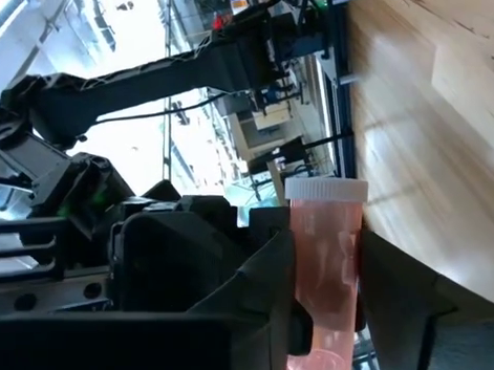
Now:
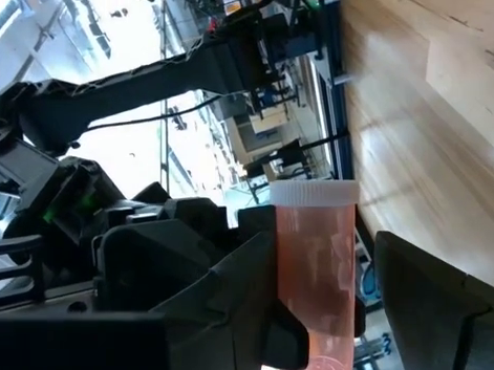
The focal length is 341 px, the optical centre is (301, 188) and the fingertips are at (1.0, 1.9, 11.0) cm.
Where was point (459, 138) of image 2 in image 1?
[462, 142]
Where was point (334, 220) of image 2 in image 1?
[342, 217]
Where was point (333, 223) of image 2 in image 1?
[341, 220]
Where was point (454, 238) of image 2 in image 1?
[455, 239]
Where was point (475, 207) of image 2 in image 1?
[477, 209]
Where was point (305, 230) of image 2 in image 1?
[316, 226]
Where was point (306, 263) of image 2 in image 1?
[315, 259]
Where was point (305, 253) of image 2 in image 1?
[315, 248]
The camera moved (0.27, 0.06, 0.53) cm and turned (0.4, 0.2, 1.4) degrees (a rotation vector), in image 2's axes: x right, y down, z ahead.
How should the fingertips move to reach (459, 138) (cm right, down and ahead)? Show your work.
Match in image 1: (462, 142)
Lens distortion: small
Corrected for the turn = (462, 142) rotated by (-0.4, -0.2, -1.4) degrees = (459, 141)
Shift in y = 141 - 138 = 3 px, too small to triangulate
Depth by eye ≈ 25.2 cm
Right of the camera = (x - centre x) * depth / focal length = (459 - 301) * 25.2 / 341 = 11.7 cm
Down from the camera = (y - centre y) * depth / focal length = (138 - 188) * 25.2 / 341 = -3.7 cm
From the fingertips = (right, down, depth) - fingertips = (11.7, -3.7, 25.2) - (1.0, 1.9, 11.0) = (10.7, -5.6, 14.2) cm
If I closed now, would that point be between the fingertips? no
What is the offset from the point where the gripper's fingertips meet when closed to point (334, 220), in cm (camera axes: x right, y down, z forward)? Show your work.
Match in image 1: (342, 217)
Lens distortion: small
Corrected for the turn = (342, 217) rotated by (-0.4, -0.2, -1.4) degrees = (342, 218)
Shift in x = 342 - 334 = 8 px, too small to triangulate
Depth by eye ≈ 9.8 cm
Right of the camera = (x - centre x) * depth / focal length = (334 - 301) * 9.8 / 341 = 0.9 cm
Down from the camera = (y - centre y) * depth / focal length = (220 - 188) * 9.8 / 341 = 0.9 cm
From the fingertips = (right, down, depth) - fingertips = (0.9, 0.9, 9.8) - (1.0, 1.9, 11.0) = (-0.1, -1.0, -1.2) cm
If I closed now, would that point be between the fingertips? maybe
